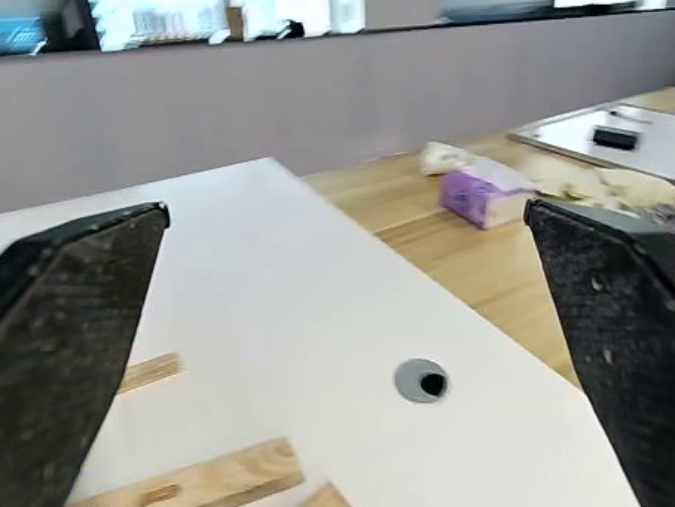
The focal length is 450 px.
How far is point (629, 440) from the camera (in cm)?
6.9
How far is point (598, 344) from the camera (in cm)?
7.5
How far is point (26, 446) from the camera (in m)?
0.059
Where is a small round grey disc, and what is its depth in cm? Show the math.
Location: (422, 381)
Edge pixels: (394, 380), (448, 380)
Apparent span = 448 - 394 = 54 px
Physical span ≈ 5.5 cm
Distance from the camera = focal length * physical span / apparent span = 450 * 5.5 / 54 = 45.8 cm
